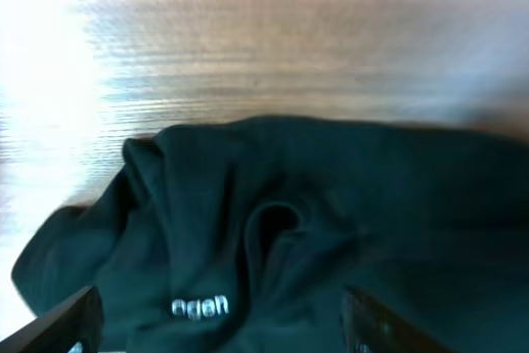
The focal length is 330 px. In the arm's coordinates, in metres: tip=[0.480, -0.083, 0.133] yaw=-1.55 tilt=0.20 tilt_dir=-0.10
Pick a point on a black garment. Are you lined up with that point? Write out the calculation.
Black garment: pixel (263, 211)
Spot straight below the gripper: (219, 208)
Gap right in the picture ≈ 0.025 m
Gap up in the picture ≈ -0.005 m
Picture right, in the arm's axes = (cos(yaw), sin(yaw)) = (cos(-1.55), sin(-1.55)) = (0.021, -1.000)
Picture up, in the arm's axes = (-sin(yaw), cos(yaw)) = (1.000, 0.021)
Move = gap right * picture right + gap up * picture up = 0.025 * (0.021, -1.000) + (-0.005) * (1.000, 0.021) = (-0.004, -0.025) m
Goal = tip + move = (0.480, -0.083) + (-0.004, -0.025) = (0.476, -0.108) m
Length of the move = sqrt((-0.004)^2 + (-0.025)^2) = 0.025 m
Lined up (within 0.02 m)? 0.025 >= 0.02, so no
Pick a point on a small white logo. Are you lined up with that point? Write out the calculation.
Small white logo: pixel (209, 307)
Spot straight below the gripper: (219, 208)
Gap right in the picture ≈ -0.005 m
Gap up in the picture ≈ -0.050 m
Picture right, in the arm's axes = (cos(yaw), sin(yaw)) = (cos(-1.55), sin(-1.55)) = (0.021, -1.000)
Picture up, in the arm's axes = (-sin(yaw), cos(yaw)) = (1.000, 0.021)
Move = gap right * picture right + gap up * picture up = -0.005 * (0.021, -1.000) + (-0.050) * (1.000, 0.021) = (-0.050, 0.004) m
Goal = tip + move = (0.480, -0.083) + (-0.050, 0.004) = (0.430, -0.079) m
Length of the move = sqrt((-0.050)^2 + 0.004^2) = 0.050 m
Lined up (within 0.02 m)? 0.050 >= 0.02, so no
